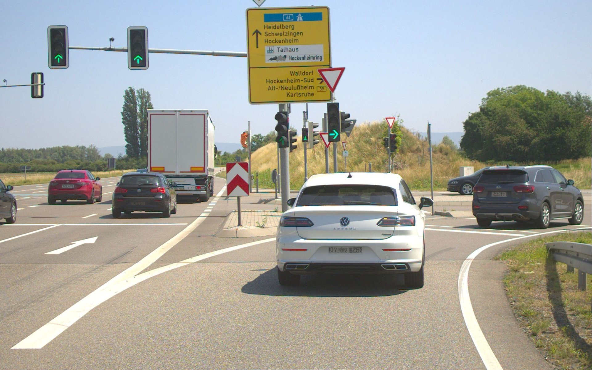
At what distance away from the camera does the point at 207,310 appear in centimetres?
1131

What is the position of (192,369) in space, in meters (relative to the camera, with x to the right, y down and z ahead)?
(-0.76, 1.41, 7.92)

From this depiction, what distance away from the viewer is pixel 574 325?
10567 millimetres

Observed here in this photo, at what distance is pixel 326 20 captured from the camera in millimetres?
33377

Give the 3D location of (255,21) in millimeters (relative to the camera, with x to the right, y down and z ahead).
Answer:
(-1202, -5000, 33258)

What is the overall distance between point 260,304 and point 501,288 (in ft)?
11.0

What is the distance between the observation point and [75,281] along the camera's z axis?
1413 cm

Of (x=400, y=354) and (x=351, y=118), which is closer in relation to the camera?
(x=400, y=354)

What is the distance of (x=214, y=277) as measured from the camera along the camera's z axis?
1449cm

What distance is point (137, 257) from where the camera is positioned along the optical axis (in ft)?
58.5

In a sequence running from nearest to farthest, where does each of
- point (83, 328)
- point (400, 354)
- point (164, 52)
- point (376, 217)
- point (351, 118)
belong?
point (400, 354), point (83, 328), point (376, 217), point (351, 118), point (164, 52)

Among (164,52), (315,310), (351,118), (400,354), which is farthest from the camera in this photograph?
(164,52)

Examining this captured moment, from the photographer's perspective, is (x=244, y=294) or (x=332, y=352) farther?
(x=244, y=294)

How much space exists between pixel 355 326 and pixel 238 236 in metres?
13.0

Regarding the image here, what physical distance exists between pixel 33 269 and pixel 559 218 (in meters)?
17.0

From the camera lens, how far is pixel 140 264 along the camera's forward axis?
1661cm

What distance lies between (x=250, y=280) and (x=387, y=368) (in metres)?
6.18

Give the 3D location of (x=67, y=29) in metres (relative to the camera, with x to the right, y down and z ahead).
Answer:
(-7.12, -4.73, 33.19)

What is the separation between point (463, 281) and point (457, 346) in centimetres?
511

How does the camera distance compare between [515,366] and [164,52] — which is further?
[164,52]

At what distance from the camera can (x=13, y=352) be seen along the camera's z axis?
865cm

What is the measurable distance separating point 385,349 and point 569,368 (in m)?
1.51

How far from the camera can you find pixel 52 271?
15.5 meters
